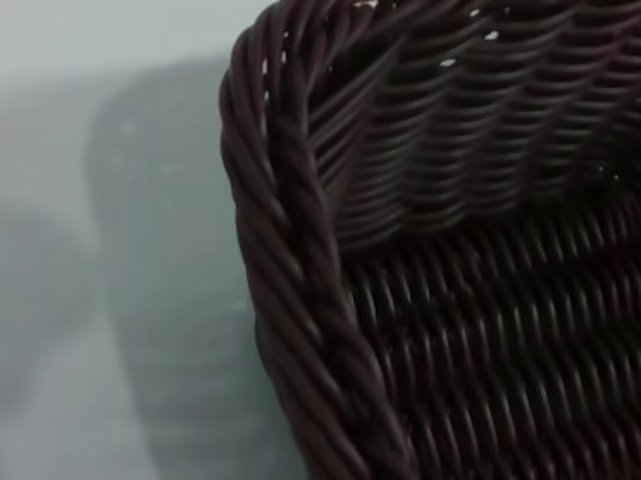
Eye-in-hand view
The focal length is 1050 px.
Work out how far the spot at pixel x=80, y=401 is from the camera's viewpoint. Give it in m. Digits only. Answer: 0.281
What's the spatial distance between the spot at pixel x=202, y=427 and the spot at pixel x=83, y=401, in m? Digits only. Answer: 0.034
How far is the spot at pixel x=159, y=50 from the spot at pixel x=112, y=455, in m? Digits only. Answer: 0.129
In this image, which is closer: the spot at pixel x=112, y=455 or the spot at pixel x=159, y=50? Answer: spot at pixel x=112, y=455
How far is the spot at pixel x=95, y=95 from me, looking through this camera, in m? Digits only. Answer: 0.318
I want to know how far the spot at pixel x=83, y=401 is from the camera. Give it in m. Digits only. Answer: 0.282
